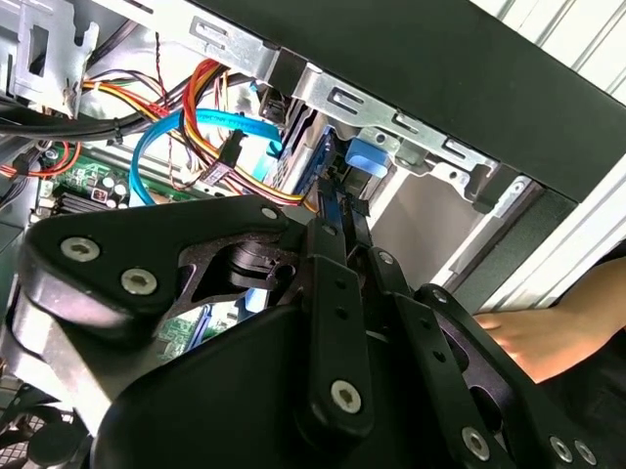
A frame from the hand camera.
Prompt: In this picture, how far from the camera is the surface at (314,69), in centimeters?
Response: 12.5cm

Prompt: Tell me the distance between the surface at (415,361) and the surface at (19,209). (Unit: centimeters)
Response: 35.9cm

Prompt: depth of the surface at (543,91)
(Unit: centimeters)
Response: 12.9cm

Prompt: What's the depth of the surface at (19,209) in this frame, in centimeters?
Response: 31.9cm

Prompt: Estimate depth: the surface at (415,361). (Unit: centimeters)
Response: 8.2cm

Prompt: Depth estimate for the surface at (105,306), please. (Unit: centimeters)
Response: 6.3cm

Prompt: What is the distance between the camera and the surface at (115,210), in centimeters?
Response: 8.0cm

Prompt: How far does the camera sit from the surface at (501,301), in centimeters?
Response: 43.2cm

